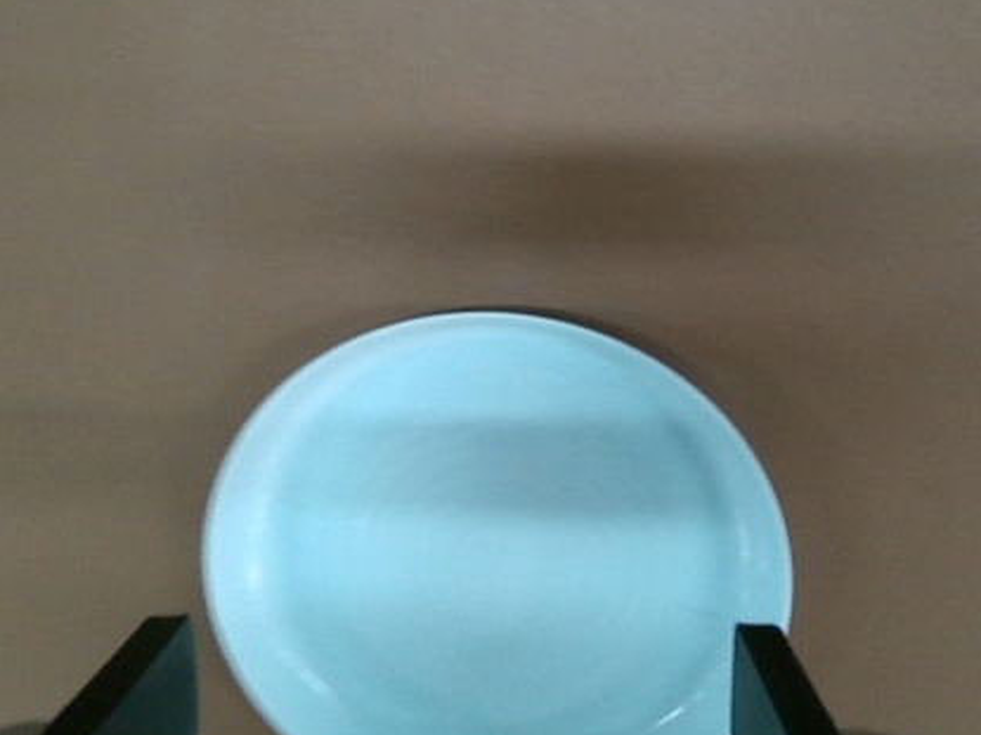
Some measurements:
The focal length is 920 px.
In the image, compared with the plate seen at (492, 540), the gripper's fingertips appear lower.
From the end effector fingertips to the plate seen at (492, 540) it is 13.7 centimetres.
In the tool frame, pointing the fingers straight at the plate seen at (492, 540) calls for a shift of 0.1 centimetres left and 3.0 centimetres down.
